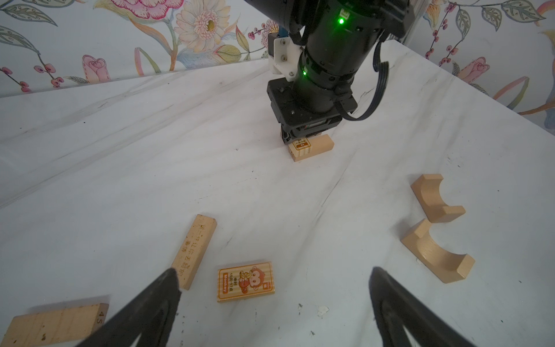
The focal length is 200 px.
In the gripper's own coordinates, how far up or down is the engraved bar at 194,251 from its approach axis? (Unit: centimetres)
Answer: down: 9.3
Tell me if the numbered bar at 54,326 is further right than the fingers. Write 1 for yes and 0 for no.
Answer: 0
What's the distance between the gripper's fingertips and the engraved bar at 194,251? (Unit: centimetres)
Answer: 16.5
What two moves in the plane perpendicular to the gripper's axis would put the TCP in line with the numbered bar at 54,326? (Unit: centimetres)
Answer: left: 20.3, down: 11.6
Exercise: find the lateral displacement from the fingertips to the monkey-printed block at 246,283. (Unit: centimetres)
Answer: left: 2.9
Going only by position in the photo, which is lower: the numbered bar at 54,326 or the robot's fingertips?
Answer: the numbered bar at 54,326
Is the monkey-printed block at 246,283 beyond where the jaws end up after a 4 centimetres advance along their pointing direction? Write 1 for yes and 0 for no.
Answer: 1
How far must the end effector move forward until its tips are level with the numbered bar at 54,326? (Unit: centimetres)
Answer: 4.1
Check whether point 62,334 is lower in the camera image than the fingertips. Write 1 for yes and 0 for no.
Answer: 1
